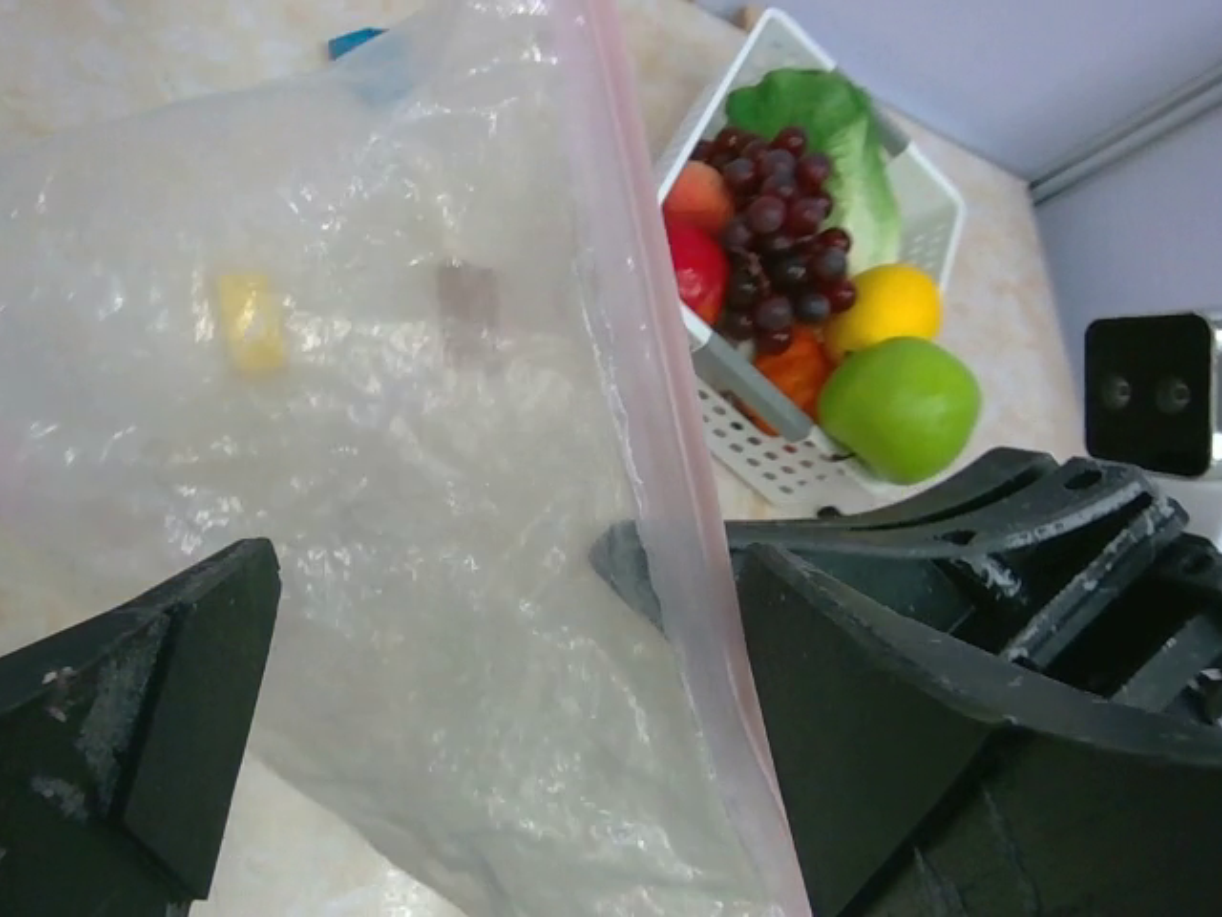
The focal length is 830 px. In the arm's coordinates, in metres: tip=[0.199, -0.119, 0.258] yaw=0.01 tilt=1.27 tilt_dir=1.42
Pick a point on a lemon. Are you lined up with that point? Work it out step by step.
Lemon: at (890, 306)
Where the gripper would land if lowered straight down: (233, 686)
Error right in the picture: about 0.323 m
Error up in the picture: about 0.219 m
Picture right, in the arm's axes = (cos(yaw), sin(yaw)) = (cos(0.01), sin(0.01)) = (1.000, 0.010)
Picture up, in the arm's axes = (-sin(yaw), cos(yaw)) = (-0.010, 1.000)
Move = error right * picture right + error up * picture up = 0.323 * (1.000, 0.010) + 0.219 * (-0.010, 1.000) = (0.321, 0.222) m
Goal = tip + move = (0.199, -0.119) + (0.321, 0.222) = (0.520, 0.103) m
Distance to move = sqrt(0.321^2 + 0.222^2) = 0.390 m
Lined up (within 0.02 m)? 0.390 >= 0.02, so no
